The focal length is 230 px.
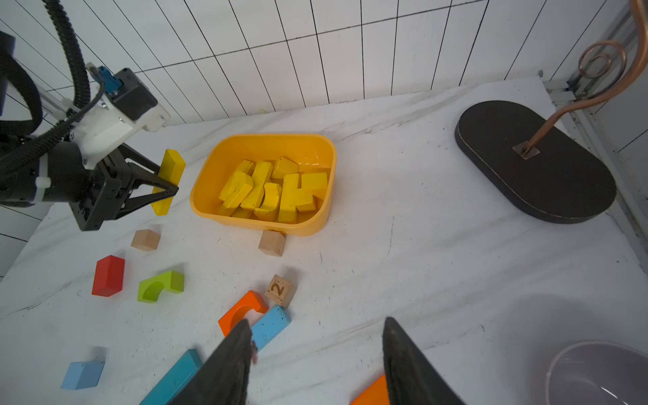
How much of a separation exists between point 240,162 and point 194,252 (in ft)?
0.611

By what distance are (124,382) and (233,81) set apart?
539 millimetres

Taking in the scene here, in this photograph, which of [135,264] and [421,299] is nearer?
[421,299]

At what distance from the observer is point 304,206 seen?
37.9 centimetres

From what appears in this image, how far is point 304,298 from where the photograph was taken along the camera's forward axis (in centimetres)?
33.5

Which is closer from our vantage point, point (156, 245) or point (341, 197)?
point (341, 197)

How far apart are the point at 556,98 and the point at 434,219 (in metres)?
0.336

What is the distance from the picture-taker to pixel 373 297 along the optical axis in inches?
12.41

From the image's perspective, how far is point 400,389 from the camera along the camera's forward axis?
0.076 meters

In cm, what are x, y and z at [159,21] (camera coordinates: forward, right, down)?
(41.7, -28.5, -31.1)

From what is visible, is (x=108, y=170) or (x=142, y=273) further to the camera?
(x=142, y=273)

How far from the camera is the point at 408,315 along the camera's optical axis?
11.67 inches

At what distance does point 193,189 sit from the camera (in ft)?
1.294

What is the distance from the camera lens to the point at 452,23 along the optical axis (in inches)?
14.77

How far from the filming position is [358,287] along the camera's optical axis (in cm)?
32.6

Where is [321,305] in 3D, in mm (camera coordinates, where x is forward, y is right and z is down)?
(325, 10, 139)

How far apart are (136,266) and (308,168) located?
37.1cm
